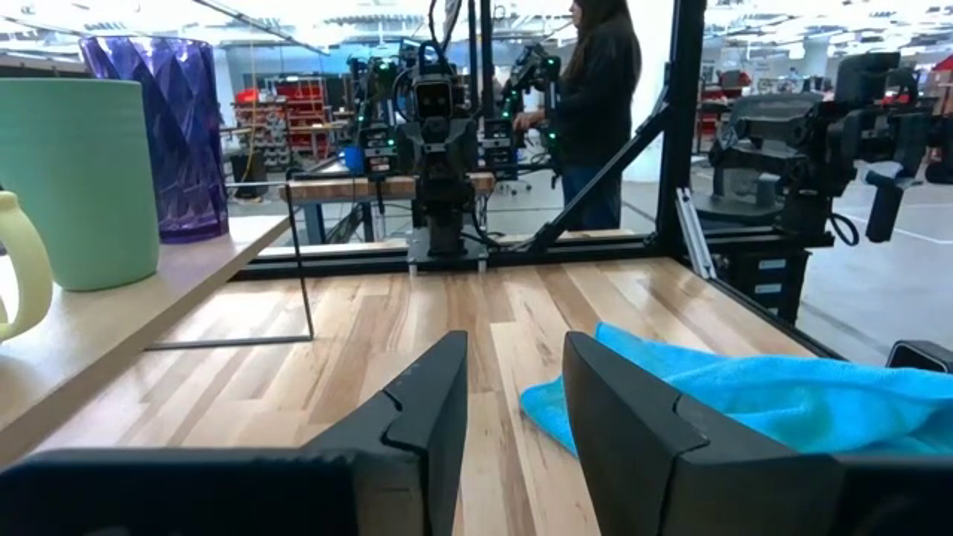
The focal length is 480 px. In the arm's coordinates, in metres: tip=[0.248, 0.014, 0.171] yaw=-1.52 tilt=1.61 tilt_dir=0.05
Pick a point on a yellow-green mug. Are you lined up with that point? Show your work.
Yellow-green mug: pixel (37, 265)
Going straight down, the gripper lands: below the picture
Error right in the picture ~ -0.183 m
Error up in the picture ~ 0.079 m
Picture right, in the arm's axes = (cos(yaw), sin(yaw)) = (cos(-1.52), sin(-1.52)) = (0.051, -0.999)
Picture up, in the arm's axes = (-sin(yaw), cos(yaw)) = (0.999, 0.051)
Move = error right * picture right + error up * picture up = -0.183 * (0.051, -0.999) + 0.079 * (0.999, 0.051) = (0.070, 0.187) m
Goal = tip + move = (0.248, 0.014) + (0.070, 0.187) = (0.318, 0.201) m
Distance to move = sqrt(0.070**2 + 0.187**2) = 0.200 m
Lined up (within 0.02 m)? 0.200 >= 0.02, so no
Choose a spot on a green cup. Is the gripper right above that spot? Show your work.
Green cup: pixel (75, 146)
Going straight down, the gripper lands: below the picture
Error right in the picture ~ -0.241 m
Error up in the picture ~ 0.183 m
Picture right, in the arm's axes = (cos(yaw), sin(yaw)) = (cos(-1.52), sin(-1.52)) = (0.051, -0.999)
Picture up, in the arm's axes = (-sin(yaw), cos(yaw)) = (0.999, 0.051)
Move = error right * picture right + error up * picture up = -0.241 * (0.051, -0.999) + 0.183 * (0.999, 0.051) = (0.171, 0.250) m
Goal = tip + move = (0.248, 0.014) + (0.171, 0.250) = (0.419, 0.264) m
Distance to move = sqrt(0.171**2 + 0.250**2) = 0.303 m
Lined up (within 0.02 m)? 0.303 >= 0.02, so no
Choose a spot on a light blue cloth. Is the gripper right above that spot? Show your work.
Light blue cloth: pixel (831, 407)
Going straight down, the gripper lands: below the picture
Error right in the picture ~ 0.244 m
Error up in the picture ~ 0.211 m
Picture right, in the arm's axes = (cos(yaw), sin(yaw)) = (cos(-1.52), sin(-1.52)) = (0.051, -0.999)
Picture up, in the arm's axes = (-sin(yaw), cos(yaw)) = (0.999, 0.051)
Move = error right * picture right + error up * picture up = 0.244 * (0.051, -0.999) + 0.211 * (0.999, 0.051) = (0.223, -0.233) m
Goal = tip + move = (0.248, 0.014) + (0.223, -0.233) = (0.471, -0.219) m
Distance to move = sqrt(0.223**2 + (-0.233)**2) = 0.323 m
Lined up (within 0.02 m)? 0.323 >= 0.02, so no
